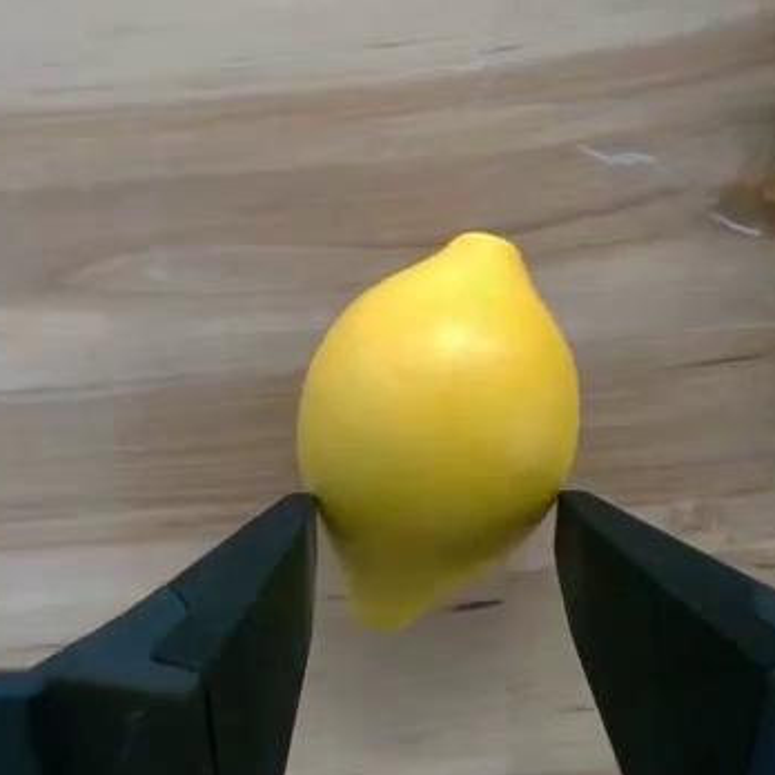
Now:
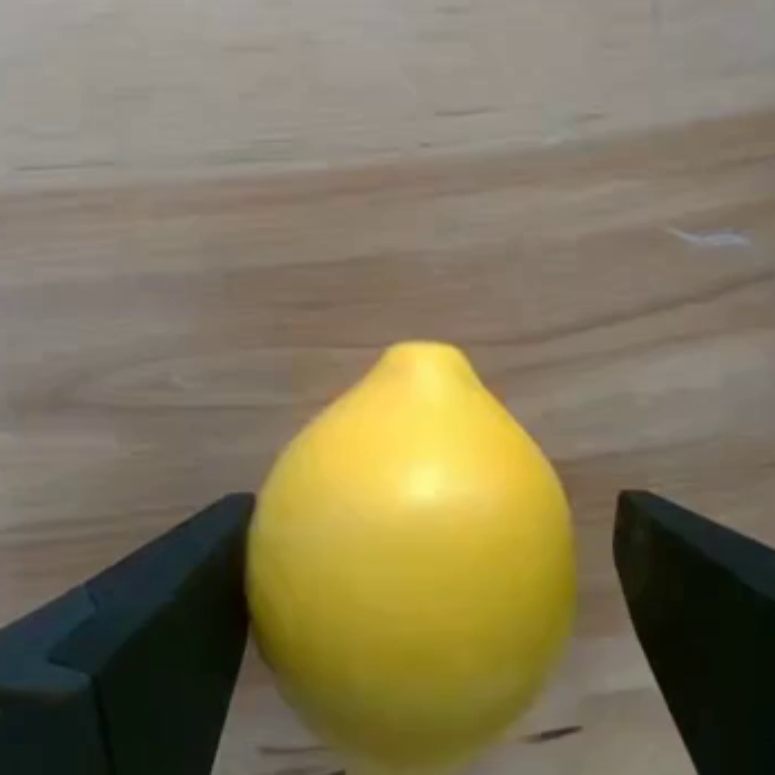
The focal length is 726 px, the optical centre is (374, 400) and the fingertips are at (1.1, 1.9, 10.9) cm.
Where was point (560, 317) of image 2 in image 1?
[480, 224]
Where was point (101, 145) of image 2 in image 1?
[96, 72]
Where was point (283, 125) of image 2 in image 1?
[244, 55]
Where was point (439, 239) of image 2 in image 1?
[374, 154]
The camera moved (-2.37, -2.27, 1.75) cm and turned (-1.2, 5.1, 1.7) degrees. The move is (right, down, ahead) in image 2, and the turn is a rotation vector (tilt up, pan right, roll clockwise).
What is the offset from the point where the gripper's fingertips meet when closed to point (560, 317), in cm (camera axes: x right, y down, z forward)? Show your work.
Match in image 1: (480, 224)
Lens distortion: small
With the camera's turn undone = (480, 224) rotated by (1.2, -5.1, -1.7) degrees = (410, 207)
Shift in x = 410 - 560 = -150 px
Pixels from centre = 410 - 374 = 36 px
Depth = (focal length * move right - pixels from centre * move ahead) / shift = (726 * (-2.37) - 36 * 1.75) / (-150) = (-1720.62 - 63) / (-150) = -1783.62 / (-150) = 11.9 cm
Right of the camera = (x - centre x) * depth / focal length = (560 - 374) * 11.9 / 726 = 3.0 cm
Down from the camera = (y - centre y) * depth / focal length = (317 - 400) * 11.9 / 726 = -1.4 cm
From the fingertips = (right, down, depth) - fingertips = (3.0, -1.4, 11.9) - (1.1, 1.9, 10.9) = (1.9, -3.3, 1.0) cm
Between the fingers? no
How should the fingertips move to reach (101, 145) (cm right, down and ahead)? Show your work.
Match in image 1: (96, 72)
Lens distortion: small
With the camera's turn undone = (96, 72) rotated by (1.2, -5.1, -1.7) degrees = (5, 50)
Shift in x = 5 - 101 = -96 px
Pixels from centre = 5 - 374 = -369 px
Depth = (focal length * move right - pixels from centre * move ahead) / shift = (726 * (-2.37) - (-369) * 1.75) / (-96) = (-1720.62 - (-645.75)) / (-96) = -1074.87 / (-96) = 11.2 cm
Right of the camera = (x - centre x) * depth / focal length = (101 - 374) * 11.2 / 726 = -4.2 cm
Down from the camera = (y - centre y) * depth / focal length = (145 - 400) * 11.2 / 726 = -3.9 cm
From the fingertips = (right, down, depth) - fingertips = (-4.2, -3.9, 11.2) - (1.1, 1.9, 10.9) = (-5.3, -5.8, 0.3) cm
Between the fingers? no
